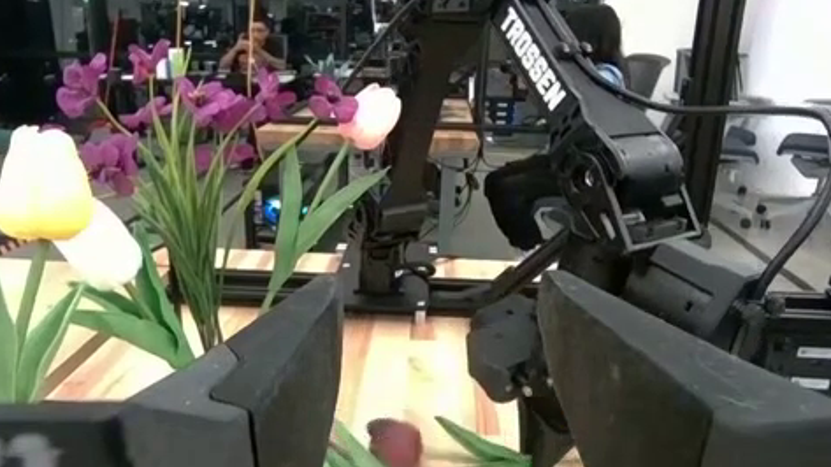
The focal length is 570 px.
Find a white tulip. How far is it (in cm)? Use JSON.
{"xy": [99, 243], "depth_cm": 29.6}
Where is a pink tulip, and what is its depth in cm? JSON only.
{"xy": [373, 114], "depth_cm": 39.8}
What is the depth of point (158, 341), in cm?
33.0
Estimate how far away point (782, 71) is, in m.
3.724
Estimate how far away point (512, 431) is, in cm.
51.0
